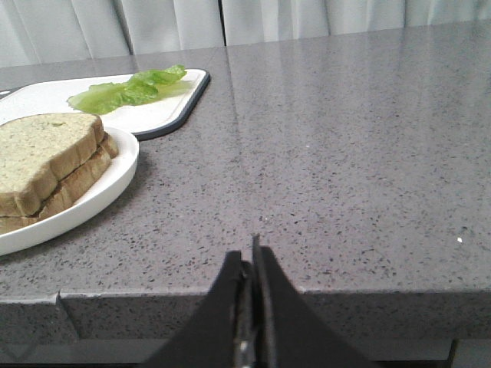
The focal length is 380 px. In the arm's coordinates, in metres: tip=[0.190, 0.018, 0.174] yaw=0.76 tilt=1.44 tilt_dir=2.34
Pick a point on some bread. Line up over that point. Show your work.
Bread: pixel (44, 146)
Going straight down, the gripper lands: below the image
Offset right in the image ≈ -0.163 m
Offset up in the image ≈ 0.188 m
Image right, in the arm's axes = (cos(yaw), sin(yaw)) = (cos(0.76), sin(0.76)) = (0.725, 0.689)
Image up, in the arm's axes = (-sin(yaw), cos(yaw)) = (-0.689, 0.725)
Move = offset right * image right + offset up * image up = -0.163 * (0.725, 0.689) + 0.188 * (-0.689, 0.725) = (-0.248, 0.024) m
Target = tip + move = (0.190, 0.018) + (-0.248, 0.024) = (-0.058, 0.042) m
Length of the move = sqrt((-0.248)^2 + 0.024^2) = 0.249 m
Lined up to begin with (within 0.02 m)? 0.249 >= 0.02, so no
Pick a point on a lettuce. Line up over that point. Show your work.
Lettuce: pixel (146, 86)
Going straight down, the gripper lands: below the image
Offset right in the image ≈ -0.129 m
Offset up in the image ≈ 0.382 m
Image right, in the arm's axes = (cos(yaw), sin(yaw)) = (cos(0.76), sin(0.76)) = (0.725, 0.689)
Image up, in the arm's axes = (-sin(yaw), cos(yaw)) = (-0.689, 0.725)
Move = offset right * image right + offset up * image up = -0.129 * (0.725, 0.689) + 0.382 * (-0.689, 0.725) = (-0.357, 0.188) m
Target = tip + move = (0.190, 0.018) + (-0.357, 0.188) = (-0.167, 0.206) m
Length of the move = sqrt((-0.357)^2 + 0.188^2) = 0.403 m
Lined up to begin with (within 0.02 m)? 0.403 >= 0.02, so no
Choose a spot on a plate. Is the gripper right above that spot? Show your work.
Plate: pixel (106, 189)
Going straight down, the gripper lands: below the image
Offset right in the image ≈ -0.108 m
Offset up in the image ≈ 0.146 m
Image right, in the arm's axes = (cos(yaw), sin(yaw)) = (cos(0.76), sin(0.76)) = (0.725, 0.689)
Image up, in the arm's axes = (-sin(yaw), cos(yaw)) = (-0.689, 0.725)
Move = offset right * image right + offset up * image up = -0.108 * (0.725, 0.689) + 0.146 * (-0.689, 0.725) = (-0.179, 0.031) m
Target = tip + move = (0.190, 0.018) + (-0.179, 0.031) = (0.011, 0.049) m
Length of the move = sqrt((-0.179)^2 + 0.031^2) = 0.182 m
Lined up (within 0.02 m)? 0.182 >= 0.02, so no
